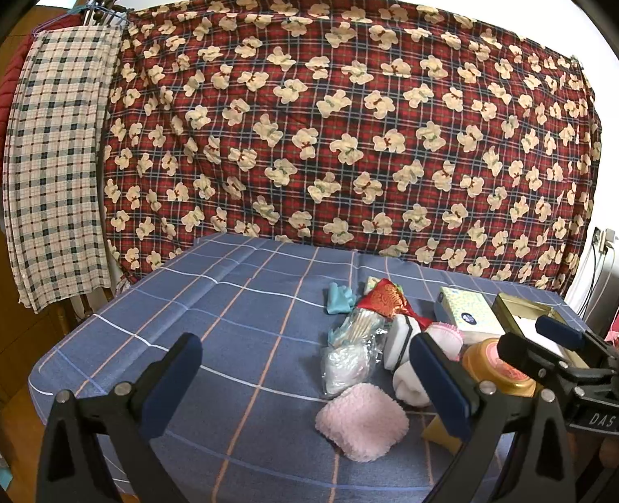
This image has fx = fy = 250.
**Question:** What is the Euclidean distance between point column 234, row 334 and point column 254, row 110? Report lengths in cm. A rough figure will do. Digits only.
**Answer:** 50

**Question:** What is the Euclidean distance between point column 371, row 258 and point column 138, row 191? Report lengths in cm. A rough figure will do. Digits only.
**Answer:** 73

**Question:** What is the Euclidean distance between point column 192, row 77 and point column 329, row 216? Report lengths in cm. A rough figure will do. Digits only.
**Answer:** 54

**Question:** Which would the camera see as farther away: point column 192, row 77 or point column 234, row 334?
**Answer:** point column 192, row 77

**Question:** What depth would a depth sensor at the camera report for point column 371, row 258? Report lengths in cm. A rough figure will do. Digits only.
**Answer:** 61

